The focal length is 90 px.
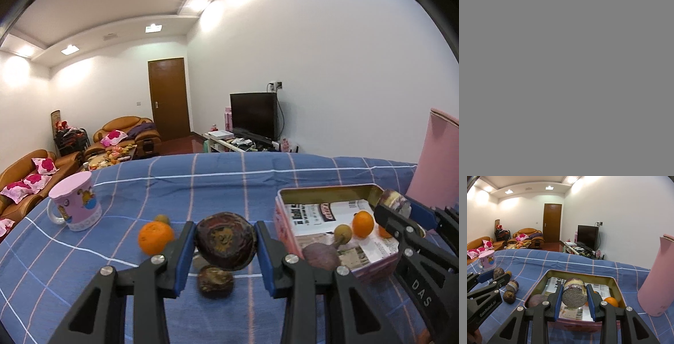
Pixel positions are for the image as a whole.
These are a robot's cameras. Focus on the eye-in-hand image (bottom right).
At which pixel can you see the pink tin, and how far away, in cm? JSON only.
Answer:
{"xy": [617, 287], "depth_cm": 18.9}

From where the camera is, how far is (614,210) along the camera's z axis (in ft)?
3.65

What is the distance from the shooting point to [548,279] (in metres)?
0.26

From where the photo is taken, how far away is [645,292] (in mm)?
167

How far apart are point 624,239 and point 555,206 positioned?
3974 mm

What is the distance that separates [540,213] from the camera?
3.63 metres

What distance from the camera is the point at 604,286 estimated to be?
249 millimetres

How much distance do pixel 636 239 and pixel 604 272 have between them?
959 millimetres

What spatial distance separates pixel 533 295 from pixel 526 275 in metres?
0.14

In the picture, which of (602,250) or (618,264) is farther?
(602,250)

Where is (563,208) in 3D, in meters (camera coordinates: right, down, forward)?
(-0.420, -2.731, 3.908)

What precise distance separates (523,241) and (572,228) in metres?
1.81

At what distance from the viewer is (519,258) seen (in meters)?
0.34

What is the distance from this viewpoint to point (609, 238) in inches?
51.50

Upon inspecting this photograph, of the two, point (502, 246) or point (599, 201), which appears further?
point (502, 246)

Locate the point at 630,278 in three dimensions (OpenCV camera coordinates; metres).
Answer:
(0.214, 0.063, 0.249)

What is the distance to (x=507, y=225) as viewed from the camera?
3.17 m

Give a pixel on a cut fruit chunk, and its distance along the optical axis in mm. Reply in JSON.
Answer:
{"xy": [574, 296], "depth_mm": 98}

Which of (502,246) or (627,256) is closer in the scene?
(627,256)
